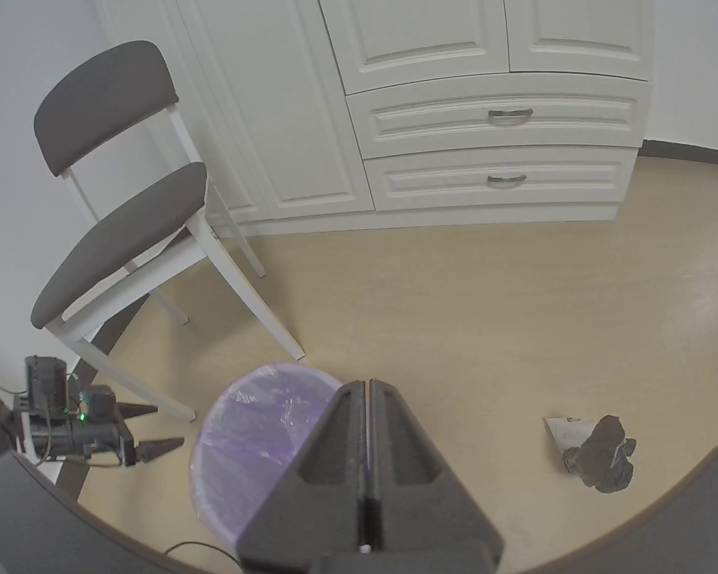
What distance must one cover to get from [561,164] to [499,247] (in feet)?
0.956

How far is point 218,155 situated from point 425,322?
33.47 inches

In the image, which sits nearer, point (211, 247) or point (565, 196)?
point (211, 247)

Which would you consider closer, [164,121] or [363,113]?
[363,113]

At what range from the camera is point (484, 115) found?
0.489 metres

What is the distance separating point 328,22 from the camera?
0.398 metres

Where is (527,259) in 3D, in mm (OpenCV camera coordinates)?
(461, -65, 625)

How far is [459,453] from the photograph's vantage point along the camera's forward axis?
40.4cm

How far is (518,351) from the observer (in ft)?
1.599

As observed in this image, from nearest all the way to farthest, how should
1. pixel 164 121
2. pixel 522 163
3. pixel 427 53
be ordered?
1. pixel 427 53
2. pixel 522 163
3. pixel 164 121

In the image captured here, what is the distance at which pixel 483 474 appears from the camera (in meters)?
0.368

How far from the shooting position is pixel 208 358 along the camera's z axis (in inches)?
26.96

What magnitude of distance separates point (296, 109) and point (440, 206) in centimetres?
50.7

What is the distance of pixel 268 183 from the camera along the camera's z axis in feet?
2.663

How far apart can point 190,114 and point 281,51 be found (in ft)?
1.333

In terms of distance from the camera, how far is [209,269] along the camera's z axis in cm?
99.0

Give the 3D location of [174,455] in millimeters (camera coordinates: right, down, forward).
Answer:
(-451, 432, 505)

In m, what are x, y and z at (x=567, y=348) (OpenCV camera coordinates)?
(0.435, 0.144, 0.449)

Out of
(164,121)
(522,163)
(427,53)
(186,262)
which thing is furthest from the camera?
(164,121)

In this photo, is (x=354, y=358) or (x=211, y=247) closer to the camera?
(x=211, y=247)

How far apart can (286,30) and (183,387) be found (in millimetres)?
976

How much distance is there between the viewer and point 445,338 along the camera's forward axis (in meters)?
0.558

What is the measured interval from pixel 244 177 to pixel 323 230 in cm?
34.5
